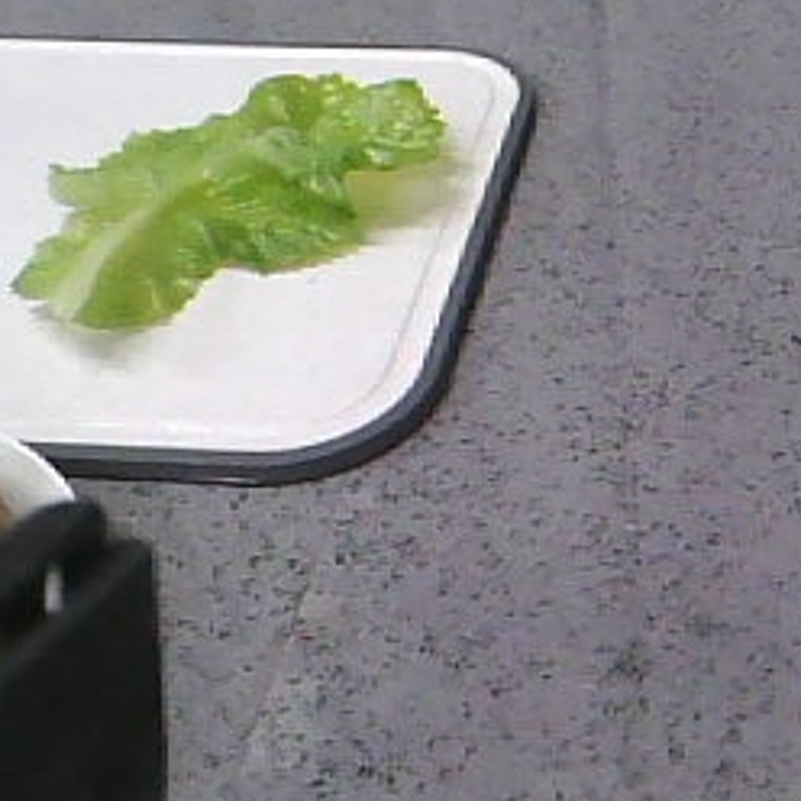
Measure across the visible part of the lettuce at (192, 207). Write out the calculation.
Real size ≈ 14.5 cm
Edge pixels: (16, 275), (438, 114)
Size in pixels = √((438 - 16)² + (275 - 114)²) = 452 px
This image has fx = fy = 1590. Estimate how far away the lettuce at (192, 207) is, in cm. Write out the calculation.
Distance = focal length × real size / size in pixels = 1590 × 14.5 / 452 = 51.0 cm
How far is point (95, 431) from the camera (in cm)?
45.0
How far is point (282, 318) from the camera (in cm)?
49.3
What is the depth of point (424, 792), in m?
0.35
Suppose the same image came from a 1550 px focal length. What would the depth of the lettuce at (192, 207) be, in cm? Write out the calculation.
Distance = focal length × real size / size in pixels = 1550 × 14.5 / 452 = 49.7 cm
